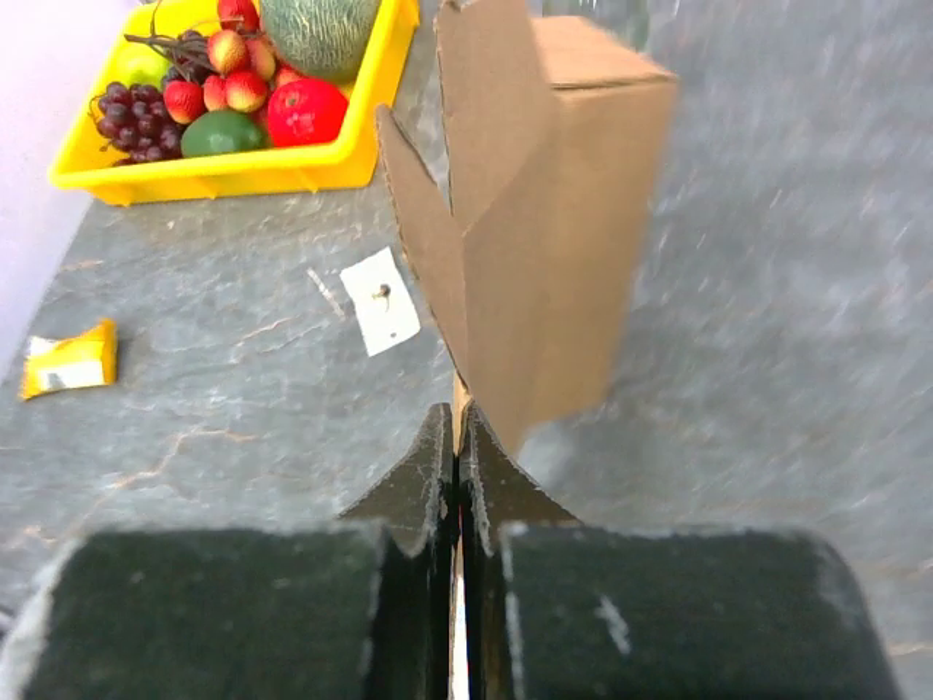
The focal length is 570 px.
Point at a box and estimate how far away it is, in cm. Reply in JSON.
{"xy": [341, 164], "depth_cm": 47.5}
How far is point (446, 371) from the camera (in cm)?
41.3
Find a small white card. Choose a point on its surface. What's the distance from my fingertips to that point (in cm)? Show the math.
Where the fingertips would meet: pixel (455, 421), depth: about 14.9 cm
Small white card: pixel (387, 317), depth: about 44.6 cm
Ahead = object depth - fingertip depth = 44.6 - 14.9 = 29.7 cm
Right of the fingertips: about -5.8 cm
Down from the fingertips: about -4.5 cm
Distance = sqrt(ahead^2 + right^2 + down^2) = sqrt(29.7^2 + (-5.8)^2 + (-4.5)^2) = 30.6 cm
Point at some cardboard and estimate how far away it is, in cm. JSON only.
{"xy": [556, 113], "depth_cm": 19.3}
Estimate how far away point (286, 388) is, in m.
0.456
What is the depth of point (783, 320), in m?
0.346
